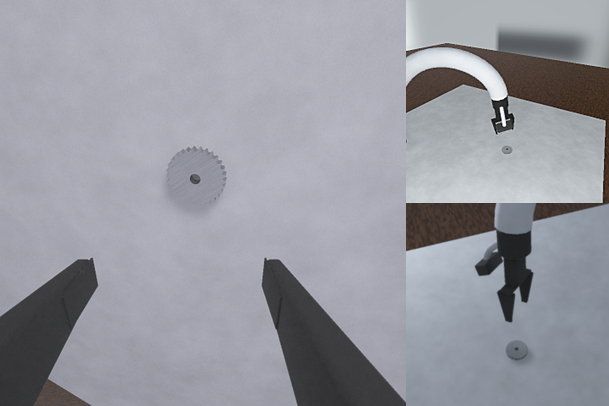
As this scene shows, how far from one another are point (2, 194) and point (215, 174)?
0.236 m

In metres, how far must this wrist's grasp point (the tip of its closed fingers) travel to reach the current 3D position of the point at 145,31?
0.159

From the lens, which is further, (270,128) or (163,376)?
(163,376)

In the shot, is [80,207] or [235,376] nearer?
[80,207]

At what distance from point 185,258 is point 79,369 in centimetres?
35.3

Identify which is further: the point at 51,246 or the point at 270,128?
the point at 51,246

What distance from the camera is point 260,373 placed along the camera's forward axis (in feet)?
1.056

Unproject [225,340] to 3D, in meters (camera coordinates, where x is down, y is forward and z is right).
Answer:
(0.172, 0.303, 0.029)

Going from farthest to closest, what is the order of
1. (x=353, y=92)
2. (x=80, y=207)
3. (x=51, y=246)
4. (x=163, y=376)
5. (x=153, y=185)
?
(x=163, y=376) > (x=51, y=246) > (x=80, y=207) > (x=153, y=185) > (x=353, y=92)

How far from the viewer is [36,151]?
0.225 metres

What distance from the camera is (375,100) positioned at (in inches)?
6.09

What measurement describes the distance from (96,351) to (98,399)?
0.175 metres

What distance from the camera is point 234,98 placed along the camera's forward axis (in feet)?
0.560

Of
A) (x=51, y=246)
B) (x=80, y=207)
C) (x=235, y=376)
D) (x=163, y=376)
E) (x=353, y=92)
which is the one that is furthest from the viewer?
(x=163, y=376)

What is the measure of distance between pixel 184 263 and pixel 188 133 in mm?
135

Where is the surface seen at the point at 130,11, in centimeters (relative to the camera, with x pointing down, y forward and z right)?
(-12.5, 15.8, -4.7)

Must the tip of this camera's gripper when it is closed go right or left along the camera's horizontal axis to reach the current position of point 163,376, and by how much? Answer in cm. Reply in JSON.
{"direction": "left", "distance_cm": 5.2}

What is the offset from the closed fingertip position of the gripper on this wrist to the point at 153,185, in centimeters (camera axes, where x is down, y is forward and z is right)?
(-4.3, 12.3, -3.5)

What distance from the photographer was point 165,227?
0.778 ft

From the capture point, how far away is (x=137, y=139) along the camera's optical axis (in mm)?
199

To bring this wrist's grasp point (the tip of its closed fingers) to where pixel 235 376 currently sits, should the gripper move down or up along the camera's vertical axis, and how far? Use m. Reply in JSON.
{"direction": "down", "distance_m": 0.214}

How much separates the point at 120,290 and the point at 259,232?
0.189m

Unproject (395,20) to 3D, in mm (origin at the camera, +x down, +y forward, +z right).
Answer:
(-102, 135, 107)

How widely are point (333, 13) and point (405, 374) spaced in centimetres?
35.8

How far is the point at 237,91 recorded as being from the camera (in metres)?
0.168

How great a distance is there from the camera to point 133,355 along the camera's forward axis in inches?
14.41

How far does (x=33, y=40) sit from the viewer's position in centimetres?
17.9
